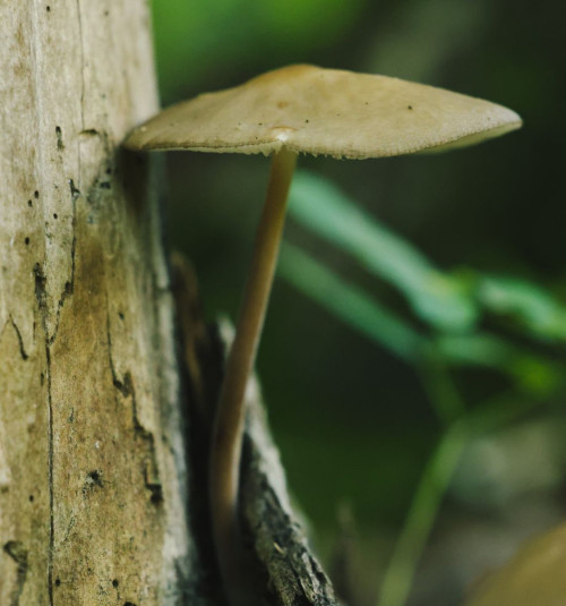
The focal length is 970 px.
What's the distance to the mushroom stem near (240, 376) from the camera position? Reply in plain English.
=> The scene depth at the mushroom stem near (240, 376) is 18.3 cm.
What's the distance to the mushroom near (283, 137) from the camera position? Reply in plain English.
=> The scene depth at the mushroom near (283, 137) is 14.9 cm.
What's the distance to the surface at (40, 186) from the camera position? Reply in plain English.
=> The scene depth at the surface at (40, 186) is 15.3 cm.
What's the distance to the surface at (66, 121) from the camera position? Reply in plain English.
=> The scene depth at the surface at (66, 121) is 16.3 cm.
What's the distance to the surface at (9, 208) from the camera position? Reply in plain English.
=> The scene depth at the surface at (9, 208) is 14.6 cm.
